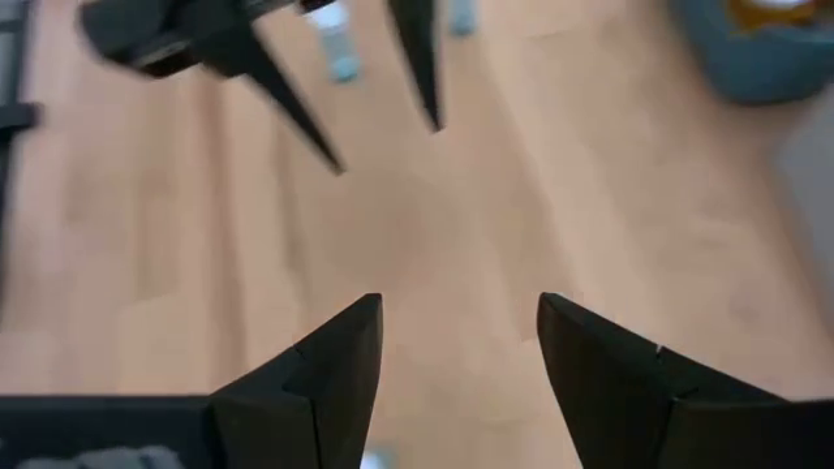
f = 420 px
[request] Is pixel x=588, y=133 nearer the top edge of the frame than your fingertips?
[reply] yes
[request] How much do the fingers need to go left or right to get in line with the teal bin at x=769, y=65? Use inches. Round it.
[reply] right: 9 in
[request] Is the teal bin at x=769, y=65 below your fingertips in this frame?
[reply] no
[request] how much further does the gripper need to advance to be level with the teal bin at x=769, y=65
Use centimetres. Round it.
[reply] approximately 22 cm
